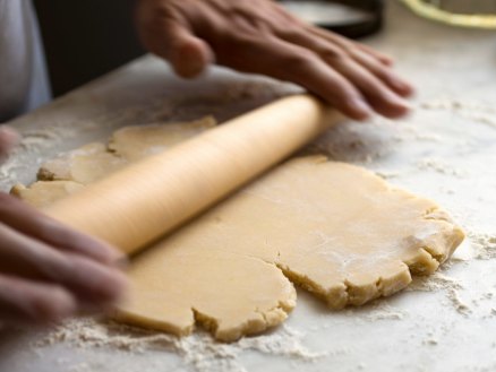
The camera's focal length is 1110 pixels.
the rolling pin seen at (191, 174)_width (inches): 1.9
